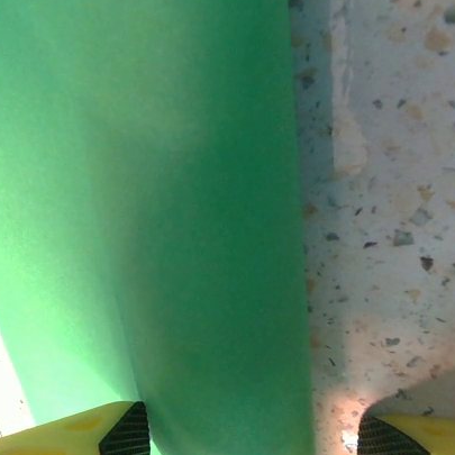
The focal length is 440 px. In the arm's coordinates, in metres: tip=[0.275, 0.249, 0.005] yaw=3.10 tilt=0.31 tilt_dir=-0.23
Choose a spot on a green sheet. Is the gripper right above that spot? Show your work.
Green sheet: at (109, 125)
Where the gripper would land: (263, 422)
Gap right in the image ≈ -0.027 m
Gap up in the image ≈ 0.061 m
Image right, in the arm's axes = (cos(yaw), sin(yaw)) = (cos(3.10), sin(3.10)) = (-0.999, 0.042)
Image up, in the arm's axes = (-sin(yaw), cos(yaw)) = (-0.042, -0.999)
Move = gap right * image right + gap up * image up = -0.027 * (-0.999, 0.042) + 0.061 * (-0.042, -0.999) = (0.024, -0.062) m
Target = tip + move = (0.275, 0.249) + (0.024, -0.062) = (0.299, 0.187) m
Distance to move = sqrt(0.024^2 + (-0.062)^2) = 0.066 m
Lined up (within 0.02 m)? 0.066 >= 0.02, so no
